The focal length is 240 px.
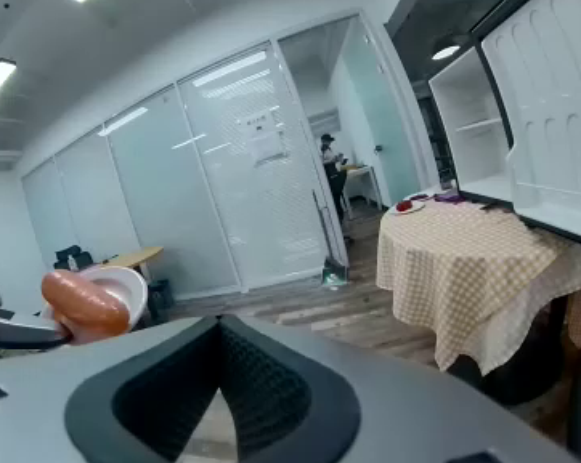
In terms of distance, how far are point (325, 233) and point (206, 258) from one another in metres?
1.146

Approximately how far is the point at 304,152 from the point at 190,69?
131.8 centimetres

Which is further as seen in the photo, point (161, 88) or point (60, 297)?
point (161, 88)

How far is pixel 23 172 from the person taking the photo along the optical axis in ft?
6.911

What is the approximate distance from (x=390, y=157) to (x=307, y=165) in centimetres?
103.0

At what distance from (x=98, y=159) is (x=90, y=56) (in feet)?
4.226

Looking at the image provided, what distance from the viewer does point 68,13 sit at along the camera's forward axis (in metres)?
1.117

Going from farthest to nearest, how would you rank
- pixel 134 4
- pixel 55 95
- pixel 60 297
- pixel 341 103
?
pixel 341 103
pixel 55 95
pixel 134 4
pixel 60 297

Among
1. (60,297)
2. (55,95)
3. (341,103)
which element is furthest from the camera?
(341,103)

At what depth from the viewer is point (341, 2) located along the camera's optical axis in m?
1.638

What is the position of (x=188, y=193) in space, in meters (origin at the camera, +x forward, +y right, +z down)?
(2.126, -0.950, -0.359)

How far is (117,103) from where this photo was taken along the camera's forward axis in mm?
1894

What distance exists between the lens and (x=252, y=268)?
228.6cm

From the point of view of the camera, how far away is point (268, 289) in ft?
7.356

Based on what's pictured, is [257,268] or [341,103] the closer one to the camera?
[257,268]

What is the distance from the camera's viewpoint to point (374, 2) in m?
1.606

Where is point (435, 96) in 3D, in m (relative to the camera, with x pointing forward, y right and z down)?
(0.717, 0.502, -0.419)

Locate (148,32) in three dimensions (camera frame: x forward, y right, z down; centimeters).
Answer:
(169.3, -133.1, -204.1)

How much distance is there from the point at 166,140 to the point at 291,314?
6.247ft

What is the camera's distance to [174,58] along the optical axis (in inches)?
70.36

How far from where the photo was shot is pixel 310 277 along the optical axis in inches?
88.61

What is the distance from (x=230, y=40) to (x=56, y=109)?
240.4 centimetres

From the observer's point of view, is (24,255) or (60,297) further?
(24,255)
